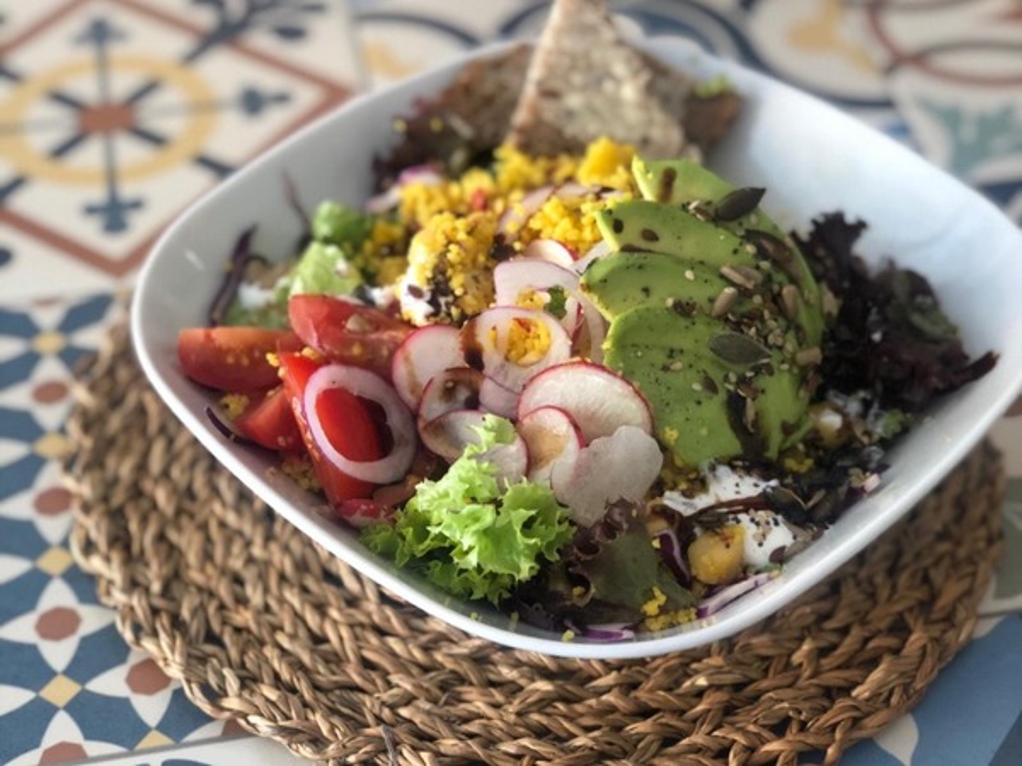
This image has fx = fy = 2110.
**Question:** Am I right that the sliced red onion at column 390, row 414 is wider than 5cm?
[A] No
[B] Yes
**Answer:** A

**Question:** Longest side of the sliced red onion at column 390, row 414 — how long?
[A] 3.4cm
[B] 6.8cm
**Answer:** A

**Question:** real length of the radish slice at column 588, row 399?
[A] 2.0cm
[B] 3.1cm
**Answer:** B

